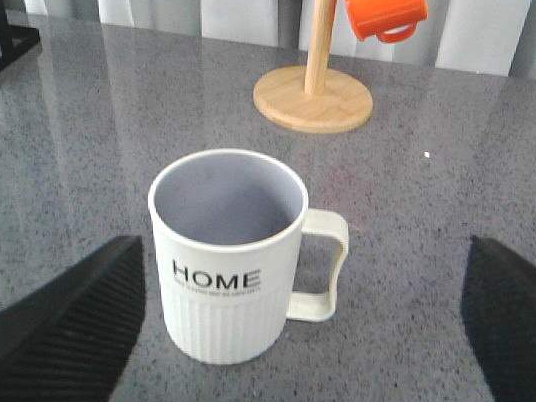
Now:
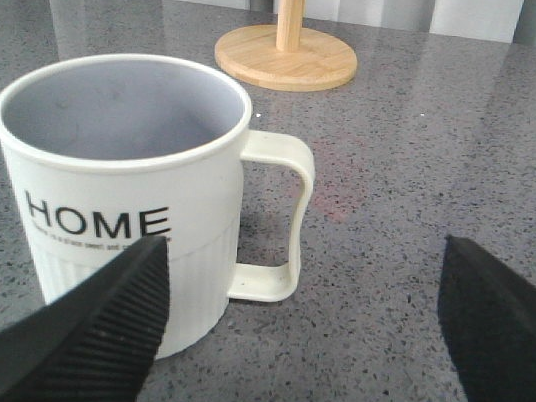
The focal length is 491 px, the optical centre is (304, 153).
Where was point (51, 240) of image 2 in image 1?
[186, 289]
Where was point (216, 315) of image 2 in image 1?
[279, 331]
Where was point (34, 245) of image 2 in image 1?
[169, 290]
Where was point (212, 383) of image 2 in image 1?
[279, 377]
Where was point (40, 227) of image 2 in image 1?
[179, 281]
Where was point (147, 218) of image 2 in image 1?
[248, 277]
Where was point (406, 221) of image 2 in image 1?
[411, 253]
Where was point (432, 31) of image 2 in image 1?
[438, 65]
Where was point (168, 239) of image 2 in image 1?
[258, 288]
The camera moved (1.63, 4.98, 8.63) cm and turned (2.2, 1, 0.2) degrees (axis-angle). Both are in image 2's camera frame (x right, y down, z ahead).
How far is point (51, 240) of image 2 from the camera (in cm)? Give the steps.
Match in image 1: (186, 289)
Lens distortion: small
Corrected for the turn = (186, 289) rotated by (-2.2, -1, -0.2) degrees = (176, 311)
Parallax in x = 176 - 51 = 125 px
Pixels from centre = 176 - 304 = -128 px
Depth = (focal length · move right - pixels from centre · move ahead) / parallax = (491 · 1.63 - (-128) · 8.63) / 125 = (800.33 - (-1104.64)) / 125 = 1904.97 / 125 = 15.2 cm
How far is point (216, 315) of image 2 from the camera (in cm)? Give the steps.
Match in image 1: (279, 331)
Lens distortion: small
Corrected for the turn = (279, 331) rotated by (-2.2, -1, -0.2) degrees = (271, 353)
Parallax in x = 271 - 216 = 55 px
Pixels from centre = 271 - 304 = -33 px
Depth = (focal length · move right - pixels from centre · move ahead) / parallax = (491 · 1.63 - (-33) · 8.63) / 55 = (800.33 - (-284.79)) / 55 = 1085.12 / 55 = 19.7 cm
